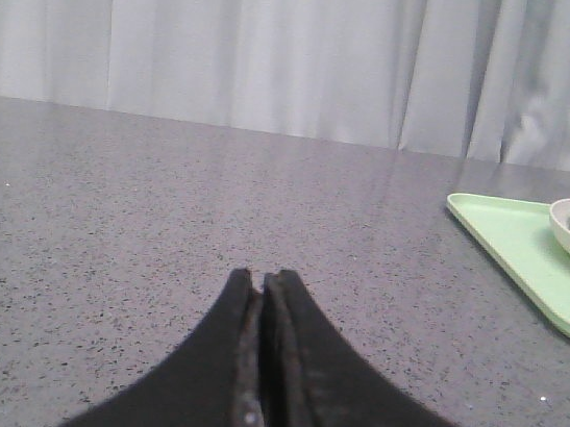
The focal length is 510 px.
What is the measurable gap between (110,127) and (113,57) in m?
0.124

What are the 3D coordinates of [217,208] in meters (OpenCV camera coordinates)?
(-0.060, -0.004, 0.452)

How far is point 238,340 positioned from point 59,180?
0.428 meters

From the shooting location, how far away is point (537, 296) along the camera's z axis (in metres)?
0.357

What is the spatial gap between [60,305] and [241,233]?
15.7cm

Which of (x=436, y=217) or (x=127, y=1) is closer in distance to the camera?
(x=436, y=217)

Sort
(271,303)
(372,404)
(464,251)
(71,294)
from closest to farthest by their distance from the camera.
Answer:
(372,404) → (271,303) → (71,294) → (464,251)

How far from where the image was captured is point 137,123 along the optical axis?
70.3 cm

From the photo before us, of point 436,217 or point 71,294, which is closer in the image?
point 71,294

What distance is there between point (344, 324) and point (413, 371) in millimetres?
48

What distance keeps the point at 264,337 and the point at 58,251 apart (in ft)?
0.897

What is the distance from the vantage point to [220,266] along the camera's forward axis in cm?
35.5

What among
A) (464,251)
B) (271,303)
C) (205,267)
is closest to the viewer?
(271,303)

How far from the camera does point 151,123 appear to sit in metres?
0.715

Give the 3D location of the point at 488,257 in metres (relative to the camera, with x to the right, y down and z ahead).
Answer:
(0.169, 0.037, 0.436)

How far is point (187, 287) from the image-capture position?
0.322m

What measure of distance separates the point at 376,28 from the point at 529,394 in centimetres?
56.7

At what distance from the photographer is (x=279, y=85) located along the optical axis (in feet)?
2.444

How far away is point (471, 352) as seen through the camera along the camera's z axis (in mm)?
303

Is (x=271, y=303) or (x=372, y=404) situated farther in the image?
(x=271, y=303)

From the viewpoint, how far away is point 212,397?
67 millimetres

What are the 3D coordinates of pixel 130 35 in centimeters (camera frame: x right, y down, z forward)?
(-21.8, -25.1, 70.9)

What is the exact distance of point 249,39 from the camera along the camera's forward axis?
0.718 m
